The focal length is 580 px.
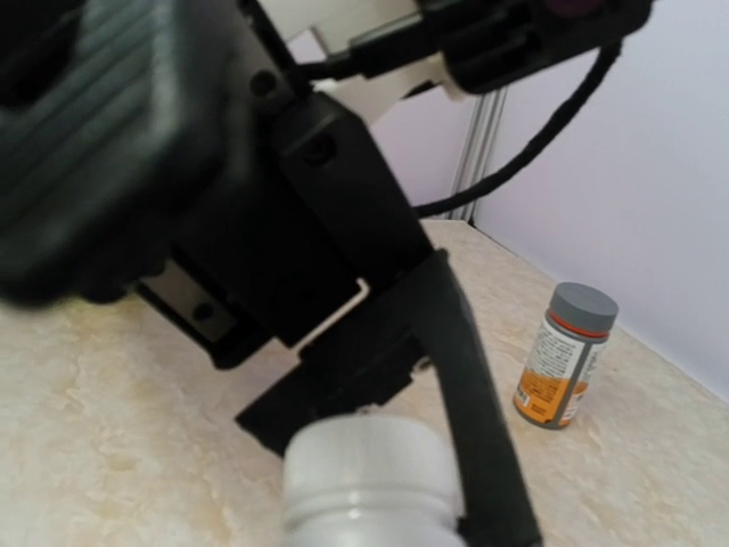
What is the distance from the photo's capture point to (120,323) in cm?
45.6

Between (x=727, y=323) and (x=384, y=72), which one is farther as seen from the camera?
(x=727, y=323)

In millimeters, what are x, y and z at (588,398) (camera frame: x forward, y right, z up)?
(498, 207, -112)

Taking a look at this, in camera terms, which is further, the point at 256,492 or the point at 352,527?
the point at 256,492

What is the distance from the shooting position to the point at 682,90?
606mm

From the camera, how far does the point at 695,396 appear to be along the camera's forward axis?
541mm

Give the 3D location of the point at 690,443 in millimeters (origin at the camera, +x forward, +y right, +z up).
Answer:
(461, 294, -150)

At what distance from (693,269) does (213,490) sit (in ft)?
1.853

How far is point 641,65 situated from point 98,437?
2.291 feet

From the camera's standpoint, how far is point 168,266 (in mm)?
137

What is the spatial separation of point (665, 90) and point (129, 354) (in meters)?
0.641

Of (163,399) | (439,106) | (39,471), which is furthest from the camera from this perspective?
(439,106)

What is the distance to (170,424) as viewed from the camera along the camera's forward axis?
0.365 metres

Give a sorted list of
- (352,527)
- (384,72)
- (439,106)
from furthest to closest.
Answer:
(439,106) → (384,72) → (352,527)

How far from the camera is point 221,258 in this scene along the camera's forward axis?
0.138 meters

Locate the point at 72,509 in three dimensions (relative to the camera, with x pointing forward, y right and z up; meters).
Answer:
(0.285, -0.156, -0.129)

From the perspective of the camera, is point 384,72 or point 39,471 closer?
point 384,72

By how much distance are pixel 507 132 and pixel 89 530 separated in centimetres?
78.3

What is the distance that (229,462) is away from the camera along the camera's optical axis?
13.64 inches

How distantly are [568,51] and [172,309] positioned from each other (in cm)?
11.4

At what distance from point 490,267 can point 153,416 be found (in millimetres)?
496

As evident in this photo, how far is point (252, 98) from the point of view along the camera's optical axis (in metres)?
0.122

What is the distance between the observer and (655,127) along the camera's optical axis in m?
0.644
